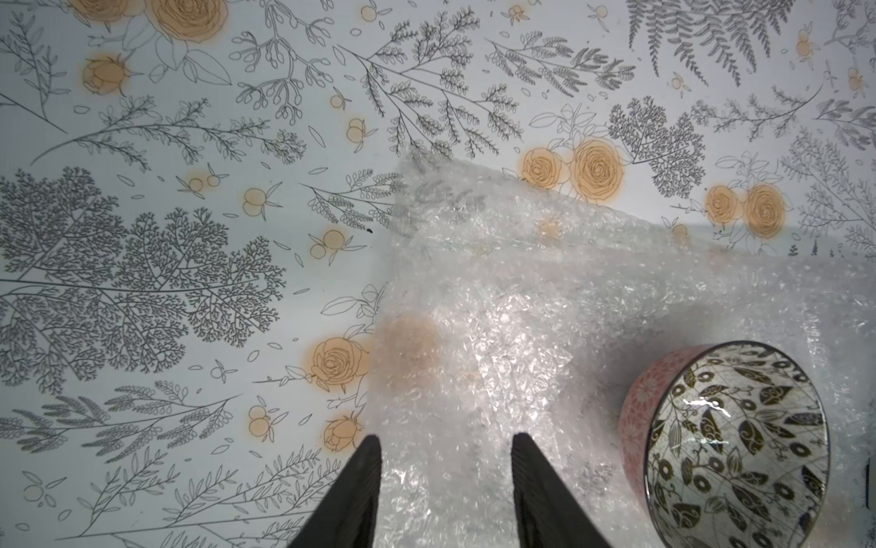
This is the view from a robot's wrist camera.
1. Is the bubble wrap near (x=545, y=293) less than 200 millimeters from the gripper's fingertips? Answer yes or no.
yes
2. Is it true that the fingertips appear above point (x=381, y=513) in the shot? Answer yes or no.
yes
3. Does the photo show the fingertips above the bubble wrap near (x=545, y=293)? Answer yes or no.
no
